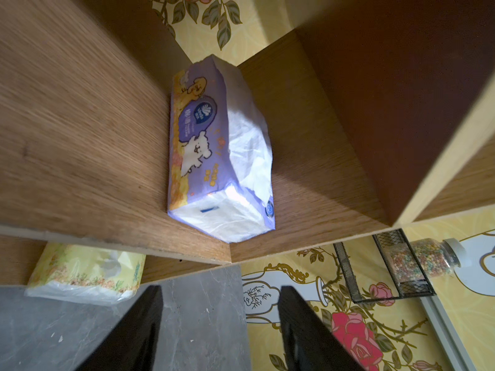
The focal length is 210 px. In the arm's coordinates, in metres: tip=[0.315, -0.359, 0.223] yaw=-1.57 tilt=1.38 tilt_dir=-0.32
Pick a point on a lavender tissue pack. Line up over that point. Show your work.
Lavender tissue pack: pixel (220, 196)
Spot straight below the gripper: (2, 334)
Error right in the picture: about 0.000 m
Error up in the picture: about 0.054 m
Picture right, in the arm's axes = (cos(yaw), sin(yaw)) = (cos(-1.57), sin(-1.57)) = (0.001, -1.000)
Picture up, in the arm's axes = (-sin(yaw), cos(yaw)) = (1.000, 0.001)
Move = error right * picture right + error up * picture up = 0.000 * (0.001, -1.000) + 0.054 * (1.000, 0.001) = (0.054, 0.000) m
New position = tip + move = (0.315, -0.359) + (0.054, 0.000) = (0.369, -0.359) m
Length of the move = sqrt(0.054^2 + 0.000^2) = 0.054 m
Lined up before the move (within 0.02 m)? 0.054 >= 0.02, so no
